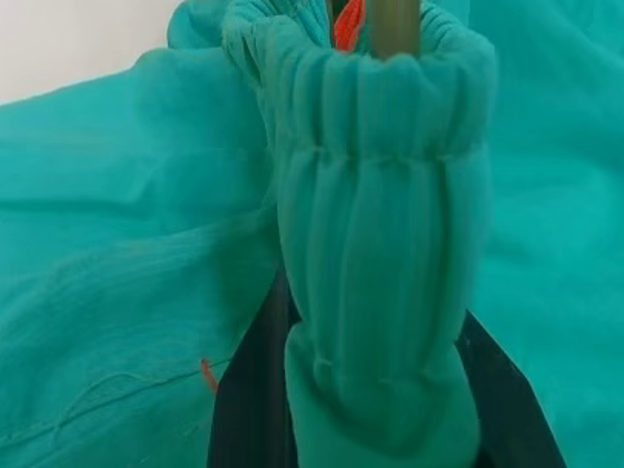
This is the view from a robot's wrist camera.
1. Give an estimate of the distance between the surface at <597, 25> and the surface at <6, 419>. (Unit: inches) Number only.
6.3
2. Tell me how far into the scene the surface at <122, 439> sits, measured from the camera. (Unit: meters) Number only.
0.104
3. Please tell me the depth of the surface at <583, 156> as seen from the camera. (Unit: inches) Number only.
4.9
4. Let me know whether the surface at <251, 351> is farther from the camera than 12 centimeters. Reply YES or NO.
NO
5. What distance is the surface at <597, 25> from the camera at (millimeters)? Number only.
153
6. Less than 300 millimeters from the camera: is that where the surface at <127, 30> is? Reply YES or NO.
YES
